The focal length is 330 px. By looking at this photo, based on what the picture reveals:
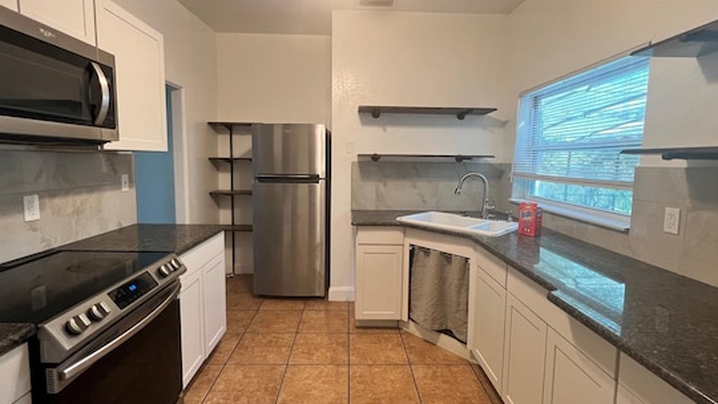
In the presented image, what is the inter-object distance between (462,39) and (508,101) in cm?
72

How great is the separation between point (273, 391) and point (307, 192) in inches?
67.2

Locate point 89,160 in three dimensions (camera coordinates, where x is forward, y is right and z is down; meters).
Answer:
(1.91, -1.55, -0.24)

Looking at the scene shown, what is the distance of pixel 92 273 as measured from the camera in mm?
1352

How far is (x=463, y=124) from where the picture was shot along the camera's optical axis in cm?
312

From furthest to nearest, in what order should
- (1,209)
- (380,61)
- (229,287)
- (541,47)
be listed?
(229,287)
(380,61)
(541,47)
(1,209)

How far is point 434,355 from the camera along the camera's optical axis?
7.99 ft

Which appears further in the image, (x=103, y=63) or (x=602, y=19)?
(x=602, y=19)

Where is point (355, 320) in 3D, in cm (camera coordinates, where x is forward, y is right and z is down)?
(283, -3, 99)

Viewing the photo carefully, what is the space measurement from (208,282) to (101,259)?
2.31 feet

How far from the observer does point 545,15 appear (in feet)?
7.94

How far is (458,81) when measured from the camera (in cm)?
308

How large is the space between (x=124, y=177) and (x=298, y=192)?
1.41 metres

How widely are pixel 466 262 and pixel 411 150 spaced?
1.27m

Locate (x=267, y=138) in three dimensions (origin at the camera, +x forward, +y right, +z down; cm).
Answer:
(314, -86, -60)

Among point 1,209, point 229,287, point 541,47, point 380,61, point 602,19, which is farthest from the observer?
point 229,287

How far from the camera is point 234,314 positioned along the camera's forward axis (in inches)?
119

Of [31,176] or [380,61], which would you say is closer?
[31,176]

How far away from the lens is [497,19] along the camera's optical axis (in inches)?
118

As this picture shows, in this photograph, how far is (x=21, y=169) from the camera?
1.50 metres

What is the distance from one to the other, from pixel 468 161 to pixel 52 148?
2.97m

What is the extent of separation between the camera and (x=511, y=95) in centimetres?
297

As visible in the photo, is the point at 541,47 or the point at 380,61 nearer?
the point at 541,47
